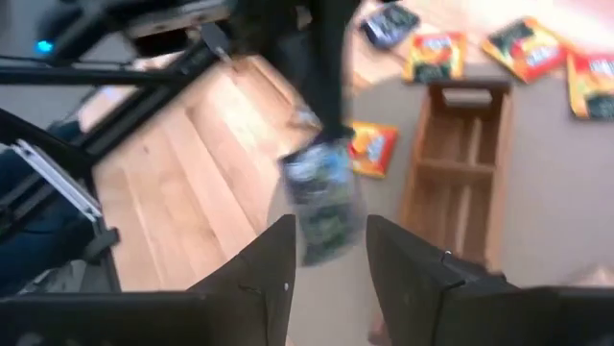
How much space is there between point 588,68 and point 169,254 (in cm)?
51.5

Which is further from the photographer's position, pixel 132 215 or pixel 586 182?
pixel 132 215

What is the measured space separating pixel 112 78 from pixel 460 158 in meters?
0.491

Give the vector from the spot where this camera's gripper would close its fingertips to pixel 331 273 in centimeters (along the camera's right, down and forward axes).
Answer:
(1.7, 8.2, 20.9)

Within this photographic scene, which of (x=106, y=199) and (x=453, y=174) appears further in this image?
(x=106, y=199)

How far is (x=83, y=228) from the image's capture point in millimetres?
475

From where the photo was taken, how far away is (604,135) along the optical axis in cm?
28.2

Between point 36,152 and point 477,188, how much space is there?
594mm

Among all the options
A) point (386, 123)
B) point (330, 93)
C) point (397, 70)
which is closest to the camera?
point (330, 93)

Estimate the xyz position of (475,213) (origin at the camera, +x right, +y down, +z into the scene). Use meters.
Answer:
(0.158, 0.036, 0.285)

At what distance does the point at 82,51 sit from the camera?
0.699 meters

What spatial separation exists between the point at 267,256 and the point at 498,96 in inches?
11.81

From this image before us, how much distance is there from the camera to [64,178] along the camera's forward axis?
18.75 inches

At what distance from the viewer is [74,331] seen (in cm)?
3.5

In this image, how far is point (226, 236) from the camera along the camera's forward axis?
1.260ft

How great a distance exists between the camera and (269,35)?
163 millimetres

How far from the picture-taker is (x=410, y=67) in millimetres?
389

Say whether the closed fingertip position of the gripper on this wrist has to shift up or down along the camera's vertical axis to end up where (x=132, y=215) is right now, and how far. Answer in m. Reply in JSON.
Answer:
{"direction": "down", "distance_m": 0.042}

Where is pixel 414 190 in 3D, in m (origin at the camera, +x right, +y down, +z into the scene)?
(0.101, 0.015, 0.284)

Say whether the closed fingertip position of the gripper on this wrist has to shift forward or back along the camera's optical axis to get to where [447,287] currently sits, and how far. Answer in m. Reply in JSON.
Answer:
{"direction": "back", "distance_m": 0.049}

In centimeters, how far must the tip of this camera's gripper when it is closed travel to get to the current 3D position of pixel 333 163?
6.1

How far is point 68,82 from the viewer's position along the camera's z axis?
1.433ft

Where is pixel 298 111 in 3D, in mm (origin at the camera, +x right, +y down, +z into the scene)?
(-7, -87, 428)

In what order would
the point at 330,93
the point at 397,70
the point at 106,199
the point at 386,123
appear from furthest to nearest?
1. the point at 106,199
2. the point at 397,70
3. the point at 386,123
4. the point at 330,93

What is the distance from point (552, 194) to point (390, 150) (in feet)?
0.498

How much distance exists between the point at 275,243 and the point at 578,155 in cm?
33.1
